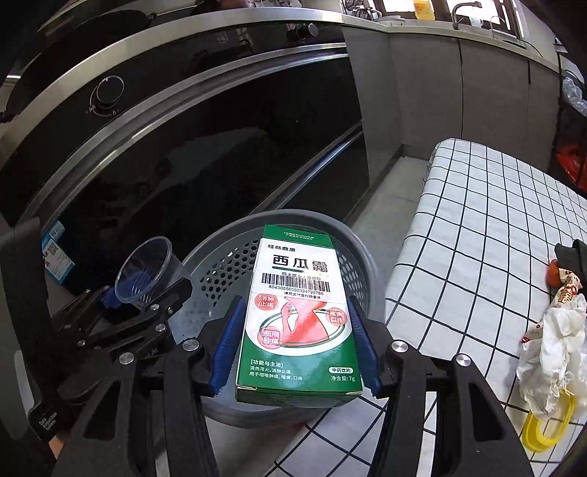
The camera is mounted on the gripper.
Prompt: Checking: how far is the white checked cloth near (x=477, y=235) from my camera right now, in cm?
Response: roughly 21.9 centimetres

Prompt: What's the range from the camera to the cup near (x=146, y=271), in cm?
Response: roughly 18.4 centimetres

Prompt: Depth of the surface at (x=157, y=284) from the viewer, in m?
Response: roughly 0.142 metres

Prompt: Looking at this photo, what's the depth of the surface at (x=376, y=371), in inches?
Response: roughly 2.6 inches

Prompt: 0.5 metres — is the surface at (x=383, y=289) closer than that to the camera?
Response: yep

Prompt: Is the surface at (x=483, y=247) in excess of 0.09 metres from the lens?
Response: yep

